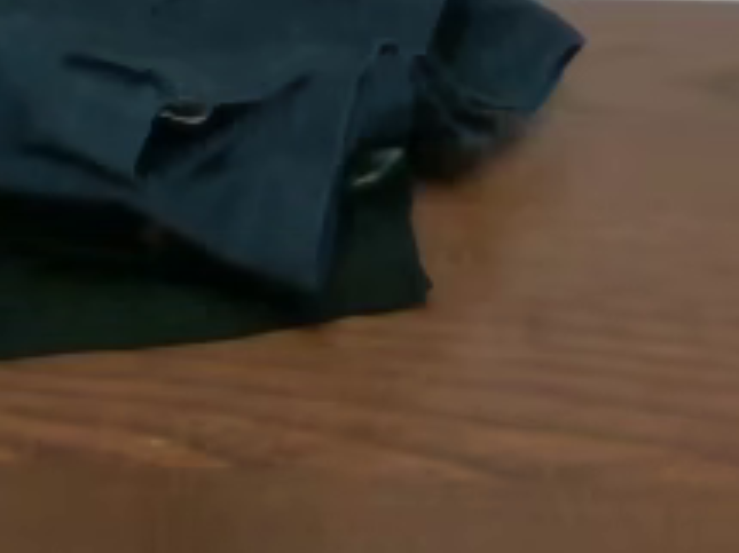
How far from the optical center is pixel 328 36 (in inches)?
15.78

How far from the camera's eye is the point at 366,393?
1.166ft

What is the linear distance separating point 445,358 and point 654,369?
6.8cm

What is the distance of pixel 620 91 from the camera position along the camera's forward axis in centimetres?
52.0

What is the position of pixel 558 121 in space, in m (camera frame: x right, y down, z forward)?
(0.083, -0.069, 0.495)

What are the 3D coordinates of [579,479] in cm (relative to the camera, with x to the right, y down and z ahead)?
(6.0, 5.7, 33.1)

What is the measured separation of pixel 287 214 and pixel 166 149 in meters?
0.040

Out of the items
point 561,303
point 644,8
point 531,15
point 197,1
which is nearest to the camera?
point 561,303

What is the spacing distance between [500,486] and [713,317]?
0.367ft

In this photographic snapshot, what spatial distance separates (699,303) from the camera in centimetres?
39.8

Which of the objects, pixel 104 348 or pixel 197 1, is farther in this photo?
pixel 197 1

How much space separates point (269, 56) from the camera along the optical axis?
1.200 feet

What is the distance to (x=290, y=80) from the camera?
34.9 cm

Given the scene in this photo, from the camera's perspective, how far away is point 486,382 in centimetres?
36.2

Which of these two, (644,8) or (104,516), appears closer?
(104,516)

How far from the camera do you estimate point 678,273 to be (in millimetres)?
410

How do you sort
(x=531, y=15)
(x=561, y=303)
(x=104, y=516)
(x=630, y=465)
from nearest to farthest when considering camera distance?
(x=104, y=516) → (x=630, y=465) → (x=561, y=303) → (x=531, y=15)

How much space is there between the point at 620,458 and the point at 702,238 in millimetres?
124

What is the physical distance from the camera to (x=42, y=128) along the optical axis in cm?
31.9

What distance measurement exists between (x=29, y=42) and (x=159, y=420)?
0.399 feet

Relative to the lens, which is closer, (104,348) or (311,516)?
(311,516)

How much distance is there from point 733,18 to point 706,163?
6.14 inches

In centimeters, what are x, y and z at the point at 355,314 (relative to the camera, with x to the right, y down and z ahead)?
(-0.5, 1.2, 38.3)
